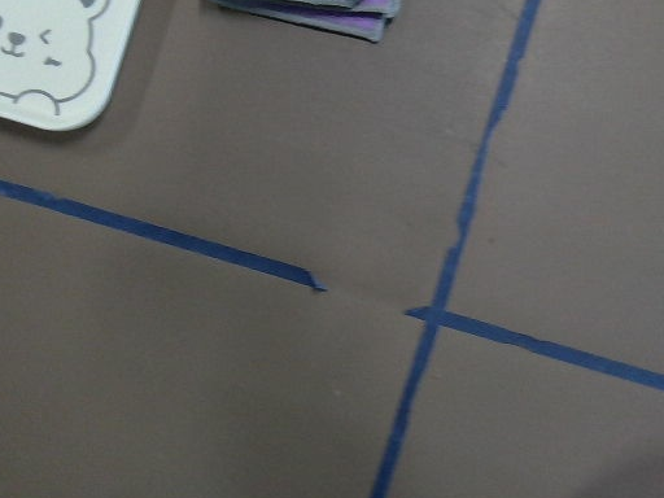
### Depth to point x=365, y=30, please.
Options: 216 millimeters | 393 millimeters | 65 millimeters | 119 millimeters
393 millimeters

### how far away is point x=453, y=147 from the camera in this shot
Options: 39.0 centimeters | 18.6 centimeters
39.0 centimeters

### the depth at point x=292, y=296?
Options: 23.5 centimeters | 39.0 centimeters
39.0 centimeters

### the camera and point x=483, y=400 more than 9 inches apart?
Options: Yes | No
Yes

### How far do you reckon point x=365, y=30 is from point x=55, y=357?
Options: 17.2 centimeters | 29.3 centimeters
29.3 centimeters

